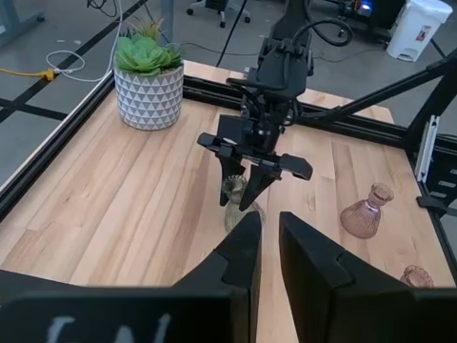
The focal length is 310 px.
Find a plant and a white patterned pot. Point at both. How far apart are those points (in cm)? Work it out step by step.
Plant: at (144, 58), depth ≈ 54.3 cm
White patterned pot: at (149, 94), depth ≈ 57.7 cm
Difference in the image plane ≈ 5.5 cm
Depth difference = 57.7 − 54.3 = 3.4 cm
Straight-line distance = √(difference in the image plane² + depth difference²) = √(5.5² + 3.4²) = 6.5 cm
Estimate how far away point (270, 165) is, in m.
0.430
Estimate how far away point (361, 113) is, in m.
0.833
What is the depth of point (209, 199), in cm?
54.5
